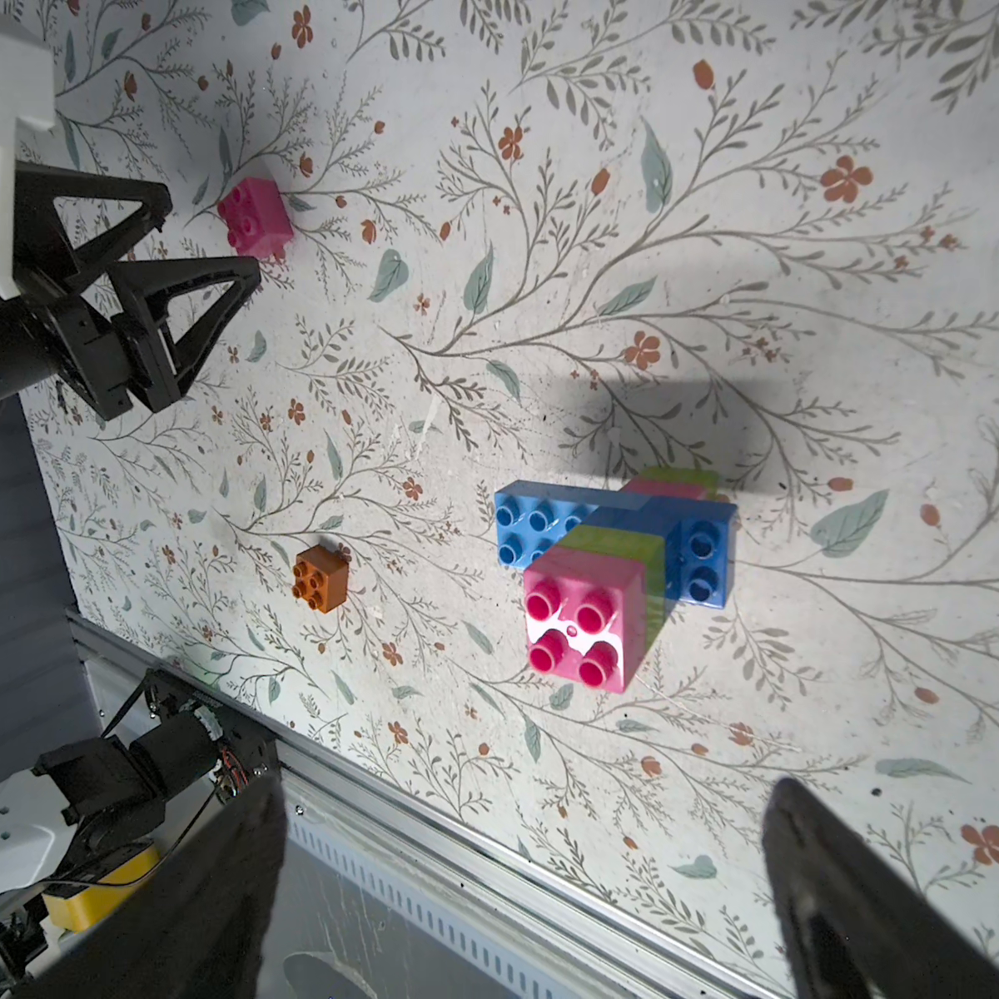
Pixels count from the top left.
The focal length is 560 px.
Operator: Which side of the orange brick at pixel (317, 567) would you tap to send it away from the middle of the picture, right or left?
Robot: right
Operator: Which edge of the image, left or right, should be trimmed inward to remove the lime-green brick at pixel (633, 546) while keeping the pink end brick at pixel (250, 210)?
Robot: right
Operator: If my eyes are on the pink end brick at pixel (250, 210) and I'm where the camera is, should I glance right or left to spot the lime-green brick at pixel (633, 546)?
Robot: right
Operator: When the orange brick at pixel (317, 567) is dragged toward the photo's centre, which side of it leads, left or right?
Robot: right
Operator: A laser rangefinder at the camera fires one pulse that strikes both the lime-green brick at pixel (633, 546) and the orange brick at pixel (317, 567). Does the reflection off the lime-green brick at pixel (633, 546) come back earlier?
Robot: yes
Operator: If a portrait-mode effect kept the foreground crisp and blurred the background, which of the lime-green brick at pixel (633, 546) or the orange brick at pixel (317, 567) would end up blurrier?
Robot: the orange brick
